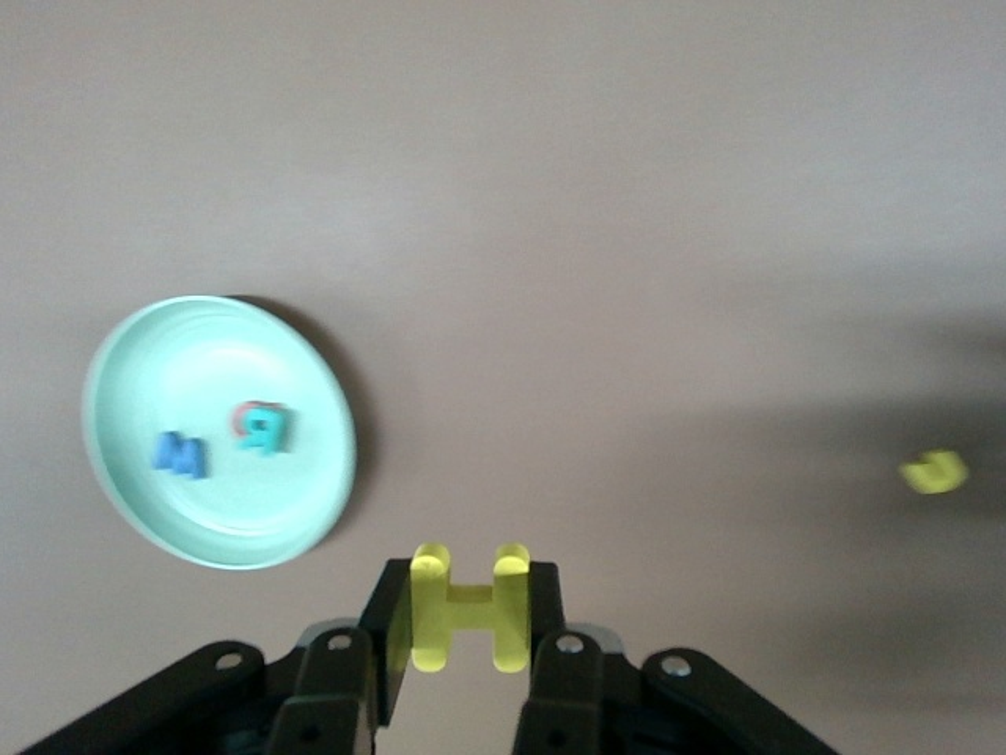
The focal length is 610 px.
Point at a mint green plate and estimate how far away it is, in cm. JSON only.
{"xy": [190, 357], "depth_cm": 43.4}
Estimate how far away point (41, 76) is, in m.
0.412
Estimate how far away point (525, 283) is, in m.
0.397
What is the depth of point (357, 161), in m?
0.395
